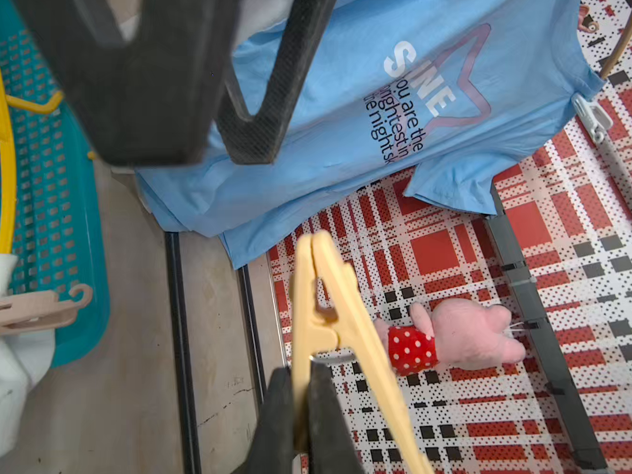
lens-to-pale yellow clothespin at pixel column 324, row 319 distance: 96 mm
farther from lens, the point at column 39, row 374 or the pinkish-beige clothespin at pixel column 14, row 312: the point at column 39, row 374
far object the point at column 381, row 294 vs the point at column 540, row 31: the point at column 381, row 294
